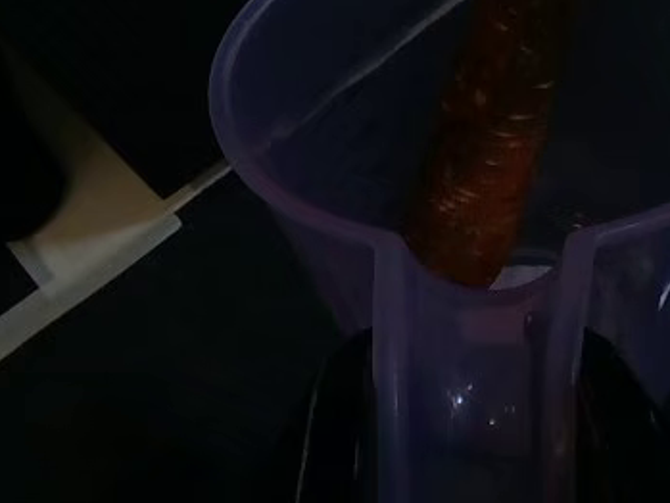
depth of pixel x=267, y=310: 60.9 centimetres
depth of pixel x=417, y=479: 10.0 centimetres
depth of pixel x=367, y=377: 9.1 centimetres
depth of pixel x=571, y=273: 9.4 centimetres
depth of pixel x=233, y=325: 60.9 centimetres
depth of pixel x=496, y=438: 9.9 centimetres
